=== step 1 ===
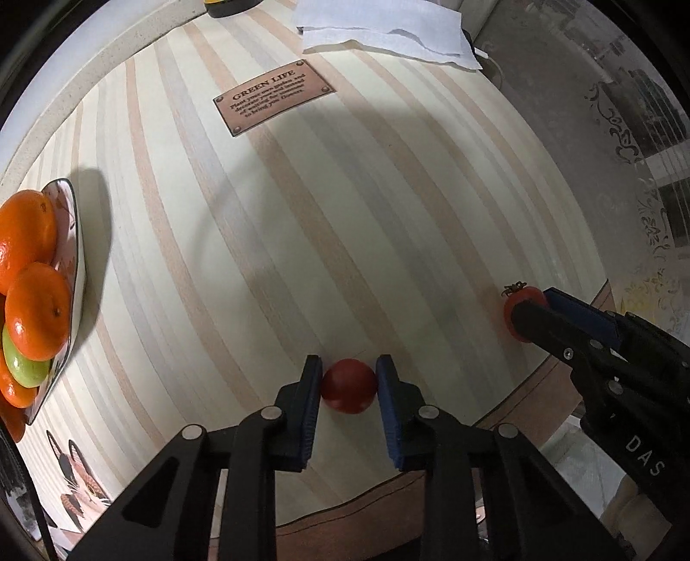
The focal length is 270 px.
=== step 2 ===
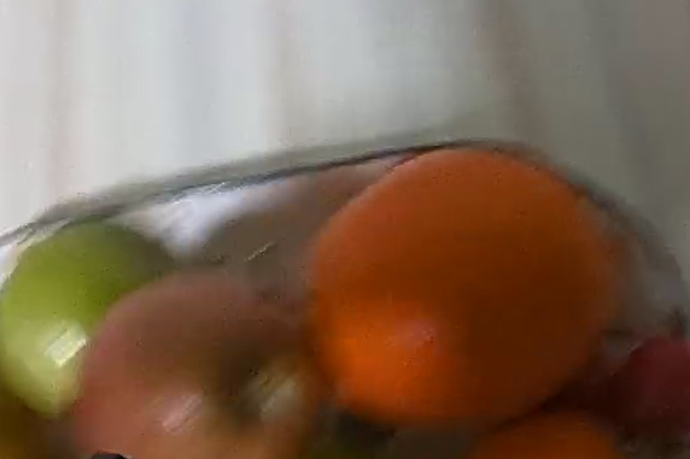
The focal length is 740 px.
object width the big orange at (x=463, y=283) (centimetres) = 8
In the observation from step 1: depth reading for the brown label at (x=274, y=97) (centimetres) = 13
